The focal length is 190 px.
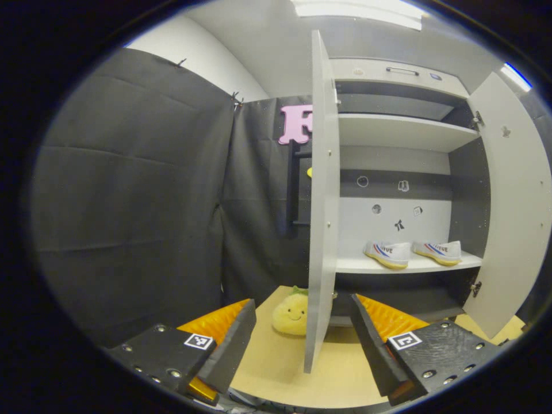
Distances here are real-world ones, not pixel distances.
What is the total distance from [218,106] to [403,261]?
1.406 meters

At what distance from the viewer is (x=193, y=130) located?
91.8cm

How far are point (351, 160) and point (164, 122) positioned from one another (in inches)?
37.15

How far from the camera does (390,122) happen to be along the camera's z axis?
1.397 feet

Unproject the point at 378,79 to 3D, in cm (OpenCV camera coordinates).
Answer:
(31.2, -47.9, 38.8)

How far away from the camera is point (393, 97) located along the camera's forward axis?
45.7cm

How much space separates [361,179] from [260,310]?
2.841 feet

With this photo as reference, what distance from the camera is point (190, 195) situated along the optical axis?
0.939m

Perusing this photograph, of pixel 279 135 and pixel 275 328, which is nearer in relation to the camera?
pixel 275 328

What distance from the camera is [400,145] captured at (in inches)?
22.96

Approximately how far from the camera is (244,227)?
112.1 cm

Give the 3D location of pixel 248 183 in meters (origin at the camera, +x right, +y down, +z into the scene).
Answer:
(-0.176, -0.168, 1.127)

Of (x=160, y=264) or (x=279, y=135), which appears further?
(x=279, y=135)

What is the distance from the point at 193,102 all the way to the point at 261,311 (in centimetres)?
139.9

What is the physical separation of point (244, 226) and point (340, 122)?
0.859m

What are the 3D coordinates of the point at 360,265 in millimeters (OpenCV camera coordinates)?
(242, 196, 472)

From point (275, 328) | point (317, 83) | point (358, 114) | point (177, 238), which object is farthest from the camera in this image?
point (177, 238)

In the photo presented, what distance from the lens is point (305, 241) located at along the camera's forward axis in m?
1.037

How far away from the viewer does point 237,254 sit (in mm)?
1127

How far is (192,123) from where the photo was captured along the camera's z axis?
2.968 feet

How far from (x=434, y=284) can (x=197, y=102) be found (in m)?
1.735

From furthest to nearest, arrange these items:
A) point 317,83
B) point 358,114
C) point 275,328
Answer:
point 275,328 > point 358,114 > point 317,83

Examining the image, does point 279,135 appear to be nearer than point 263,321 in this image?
No
